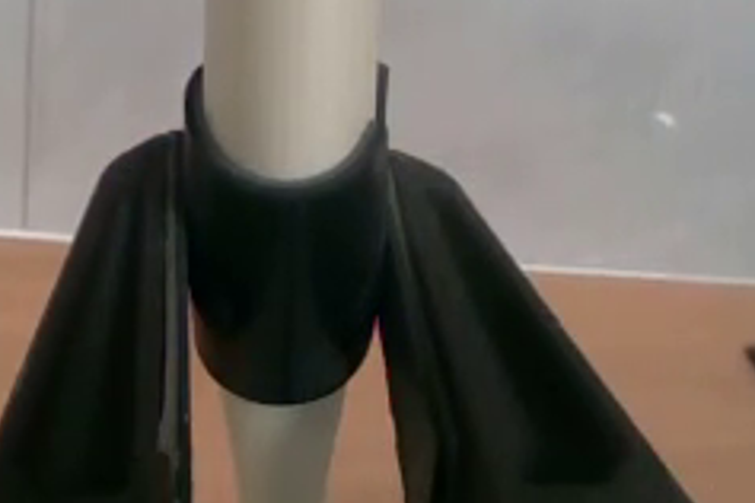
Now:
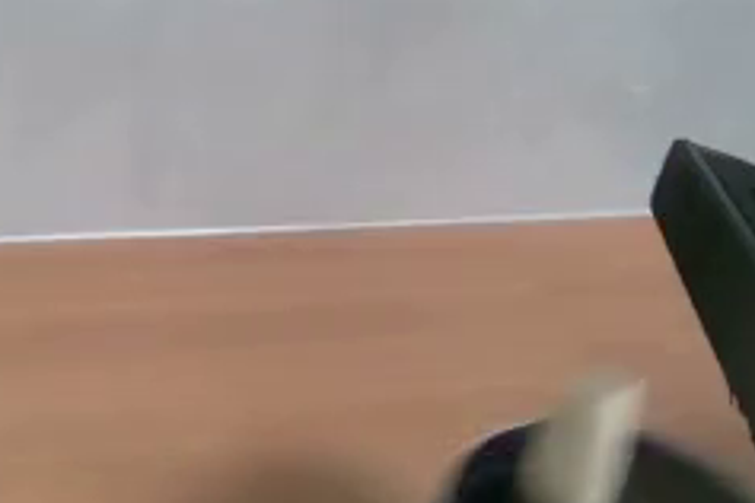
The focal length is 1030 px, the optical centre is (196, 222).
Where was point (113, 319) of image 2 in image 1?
out of view
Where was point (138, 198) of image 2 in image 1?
[13, 193]
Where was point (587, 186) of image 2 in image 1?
[571, 238]
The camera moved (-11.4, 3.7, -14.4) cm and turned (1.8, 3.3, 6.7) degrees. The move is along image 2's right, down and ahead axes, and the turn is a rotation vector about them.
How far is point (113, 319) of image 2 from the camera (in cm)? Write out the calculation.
Match in image 1: out of view, so can't triangulate
Depth by eye ≈ 74.7 cm
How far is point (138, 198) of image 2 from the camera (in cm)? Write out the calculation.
Match in image 1: (13, 193)
Lens distortion: small
With the camera's turn undone = (13, 193) rotated by (-1.8, -3.3, -6.7) degrees = (-49, 250)
Disparity in x = -49 - 138 = -187 px
Pixels from centre = -49 - 196 = -245 px
Depth = (focal length × move right - pixels from centre × move ahead) / disparity = (1030 × (-11.4) - (-245) × (-14.4)) / (-187) = (-11742 - 3528) / (-187) = -15270 / (-187) = 81.7 cm
